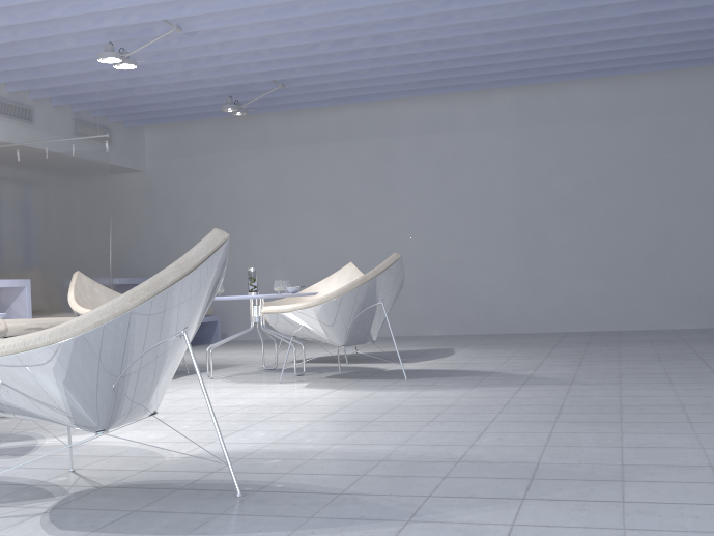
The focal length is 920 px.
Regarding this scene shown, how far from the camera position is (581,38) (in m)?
7.56

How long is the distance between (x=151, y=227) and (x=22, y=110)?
8.35ft

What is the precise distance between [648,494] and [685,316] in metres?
7.10

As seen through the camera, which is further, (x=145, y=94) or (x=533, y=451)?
(x=145, y=94)

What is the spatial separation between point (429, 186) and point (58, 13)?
184 inches

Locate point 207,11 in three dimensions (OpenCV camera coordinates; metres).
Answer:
(-1.01, -1.72, 6.18)

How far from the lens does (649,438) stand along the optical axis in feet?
10.6

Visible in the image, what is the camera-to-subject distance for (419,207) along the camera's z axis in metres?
9.81

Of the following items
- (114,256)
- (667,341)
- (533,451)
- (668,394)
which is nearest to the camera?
(533,451)

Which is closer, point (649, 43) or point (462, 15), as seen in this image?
point (462, 15)

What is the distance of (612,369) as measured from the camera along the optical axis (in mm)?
5562

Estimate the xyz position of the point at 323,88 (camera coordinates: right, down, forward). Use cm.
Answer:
(-32, -173, 889)

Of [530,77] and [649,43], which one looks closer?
[649,43]

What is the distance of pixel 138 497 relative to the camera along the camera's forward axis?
2.61 metres

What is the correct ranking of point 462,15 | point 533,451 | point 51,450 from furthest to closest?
point 462,15 > point 51,450 > point 533,451

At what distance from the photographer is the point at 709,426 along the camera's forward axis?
3.43 metres

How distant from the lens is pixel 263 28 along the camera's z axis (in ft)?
22.4

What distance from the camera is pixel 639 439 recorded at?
323cm

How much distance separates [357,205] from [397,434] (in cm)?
662

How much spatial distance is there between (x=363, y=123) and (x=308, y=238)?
139 centimetres

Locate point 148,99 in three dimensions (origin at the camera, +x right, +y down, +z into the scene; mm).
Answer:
(-2056, -1667, 9017)

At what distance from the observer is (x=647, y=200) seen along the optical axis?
9189mm

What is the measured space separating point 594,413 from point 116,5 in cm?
405
